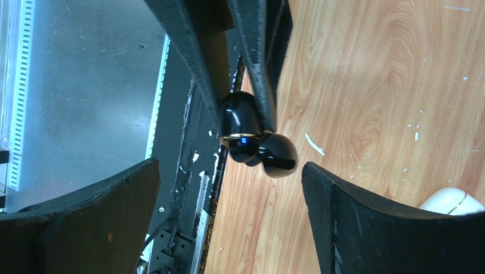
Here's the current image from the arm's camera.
sideways offset of the shiny black earbud at (257, 146) from fingertips: Right 15 mm
the shiny black earbud at (257, 146) camera depth: 125 mm
